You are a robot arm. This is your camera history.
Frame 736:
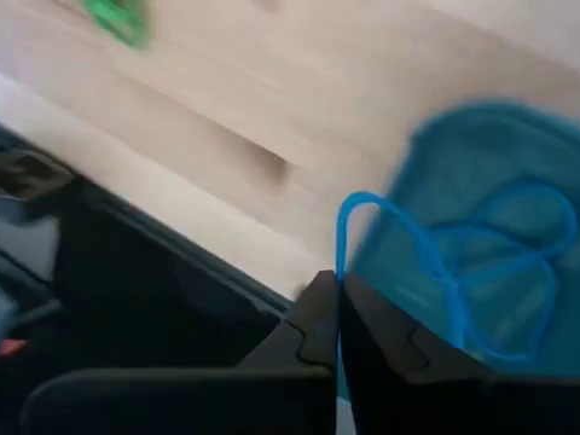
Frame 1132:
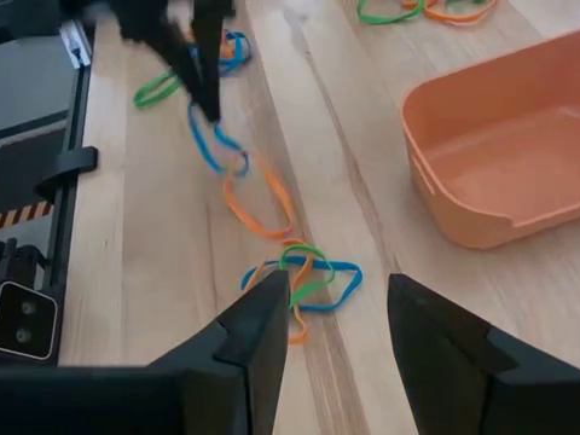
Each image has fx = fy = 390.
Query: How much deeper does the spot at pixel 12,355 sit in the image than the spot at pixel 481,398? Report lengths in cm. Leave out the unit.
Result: 17.0
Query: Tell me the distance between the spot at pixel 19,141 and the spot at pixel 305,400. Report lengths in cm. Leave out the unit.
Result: 195.5
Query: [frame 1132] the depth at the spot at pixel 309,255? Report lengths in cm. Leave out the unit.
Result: 26.0
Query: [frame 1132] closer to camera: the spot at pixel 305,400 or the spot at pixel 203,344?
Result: spot at pixel 203,344
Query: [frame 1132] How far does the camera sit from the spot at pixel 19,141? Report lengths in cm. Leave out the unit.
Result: 172.5
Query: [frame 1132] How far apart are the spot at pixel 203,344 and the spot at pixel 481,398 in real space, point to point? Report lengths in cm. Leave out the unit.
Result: 4.5
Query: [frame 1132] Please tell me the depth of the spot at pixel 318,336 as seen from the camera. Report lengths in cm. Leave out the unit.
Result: 23.3
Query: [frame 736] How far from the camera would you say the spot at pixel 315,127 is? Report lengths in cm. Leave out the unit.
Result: 20.3
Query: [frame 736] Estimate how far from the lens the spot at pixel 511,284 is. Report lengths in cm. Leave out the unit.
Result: 18.8
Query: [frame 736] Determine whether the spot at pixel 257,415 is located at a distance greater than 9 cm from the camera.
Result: no
